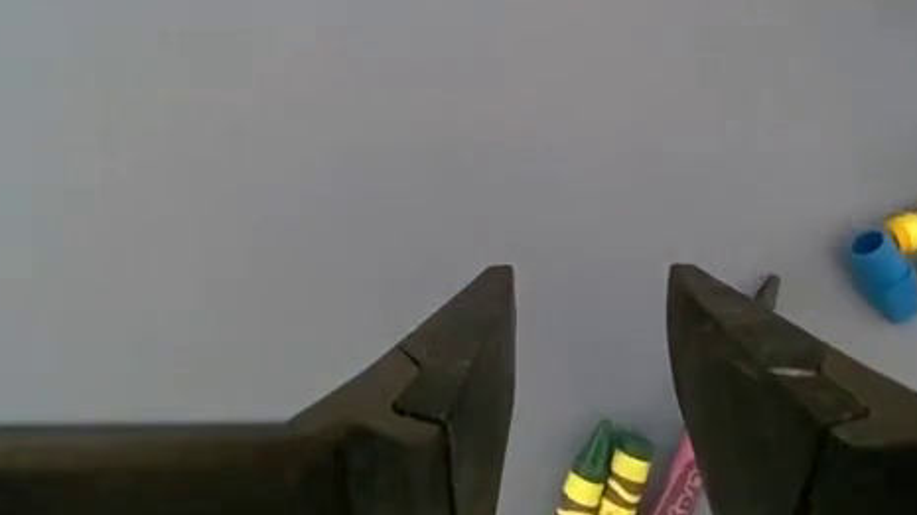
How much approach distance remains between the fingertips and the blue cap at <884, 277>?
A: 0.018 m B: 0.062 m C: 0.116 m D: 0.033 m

D

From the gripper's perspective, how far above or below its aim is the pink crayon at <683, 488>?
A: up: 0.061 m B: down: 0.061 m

B

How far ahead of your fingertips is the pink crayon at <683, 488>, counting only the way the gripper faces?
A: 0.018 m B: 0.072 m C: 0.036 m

A

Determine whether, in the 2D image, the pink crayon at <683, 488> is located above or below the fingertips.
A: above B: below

B

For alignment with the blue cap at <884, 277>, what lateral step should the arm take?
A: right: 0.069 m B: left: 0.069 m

A

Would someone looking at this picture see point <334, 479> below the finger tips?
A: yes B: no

A

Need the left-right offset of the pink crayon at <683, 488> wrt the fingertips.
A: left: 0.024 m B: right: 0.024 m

B

